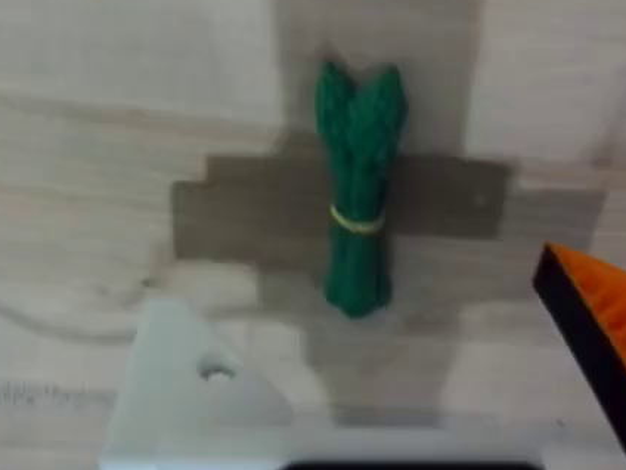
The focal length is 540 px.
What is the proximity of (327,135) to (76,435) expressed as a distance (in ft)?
0.68

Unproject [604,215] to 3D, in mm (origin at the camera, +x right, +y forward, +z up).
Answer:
(124, 236, 8)

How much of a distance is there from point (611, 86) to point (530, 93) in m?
0.03

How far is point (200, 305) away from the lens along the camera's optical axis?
0.792 feet

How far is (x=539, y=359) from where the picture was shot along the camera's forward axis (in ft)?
0.89

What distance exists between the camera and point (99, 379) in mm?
257

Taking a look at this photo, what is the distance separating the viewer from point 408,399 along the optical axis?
27.9cm

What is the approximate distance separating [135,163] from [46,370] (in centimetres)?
11.8

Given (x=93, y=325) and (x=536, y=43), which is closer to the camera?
(x=536, y=43)

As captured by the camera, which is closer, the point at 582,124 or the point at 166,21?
the point at 166,21

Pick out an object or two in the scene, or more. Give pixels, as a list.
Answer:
- holder (194, 402)

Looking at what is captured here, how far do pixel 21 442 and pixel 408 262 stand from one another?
0.22 m

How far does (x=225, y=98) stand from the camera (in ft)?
0.66

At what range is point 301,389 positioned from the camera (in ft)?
0.89

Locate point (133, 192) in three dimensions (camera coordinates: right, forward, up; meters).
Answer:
(-0.072, 0.214, 0.017)

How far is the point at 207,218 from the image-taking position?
0.727ft

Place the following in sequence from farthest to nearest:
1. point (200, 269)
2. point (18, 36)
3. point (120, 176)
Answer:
point (200, 269) > point (120, 176) > point (18, 36)

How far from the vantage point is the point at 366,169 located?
0.19 m
